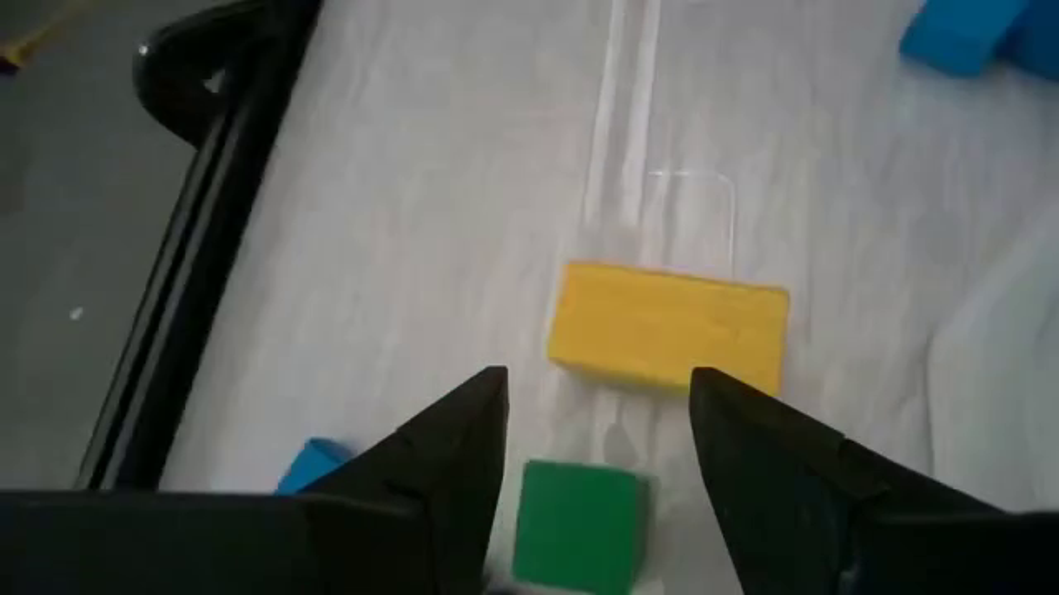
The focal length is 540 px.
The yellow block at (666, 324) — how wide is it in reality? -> 0.029 m
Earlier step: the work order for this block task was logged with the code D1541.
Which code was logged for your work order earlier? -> The work order was logged with the code D1541.
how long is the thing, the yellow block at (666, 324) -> 0.059 m
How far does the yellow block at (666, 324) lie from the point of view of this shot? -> 0.139 m
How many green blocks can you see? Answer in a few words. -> One green block
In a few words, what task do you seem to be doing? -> Picking up or sorting coloured blocks
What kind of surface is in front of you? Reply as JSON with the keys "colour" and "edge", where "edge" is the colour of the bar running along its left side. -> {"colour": "white", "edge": "black"}
